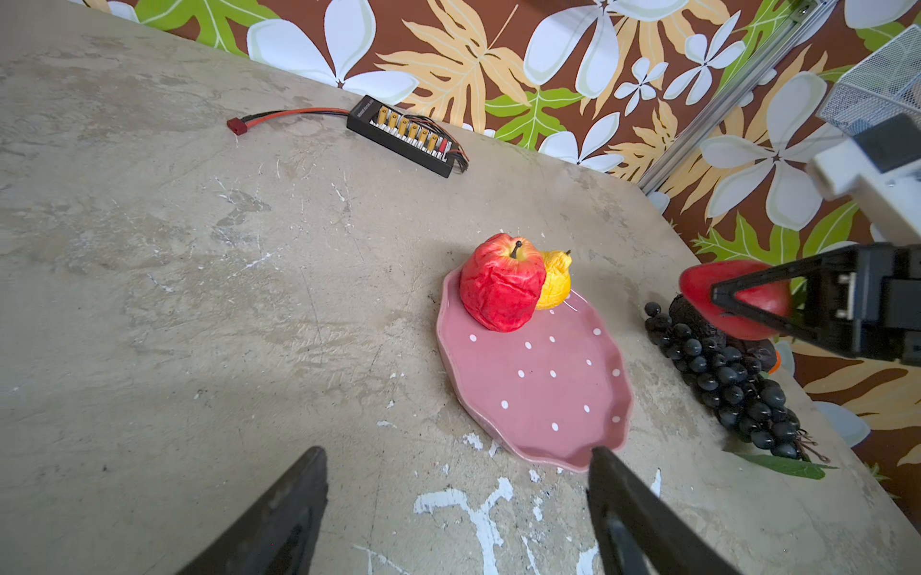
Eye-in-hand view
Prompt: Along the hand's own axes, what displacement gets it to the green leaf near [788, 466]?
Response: right: 0.325 m, down: 0.205 m and forward: 0.144 m

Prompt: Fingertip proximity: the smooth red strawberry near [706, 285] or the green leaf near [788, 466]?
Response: smooth red strawberry

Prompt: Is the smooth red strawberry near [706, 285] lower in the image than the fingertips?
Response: no

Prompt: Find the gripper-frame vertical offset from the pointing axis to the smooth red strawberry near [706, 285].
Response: down: 0.030 m

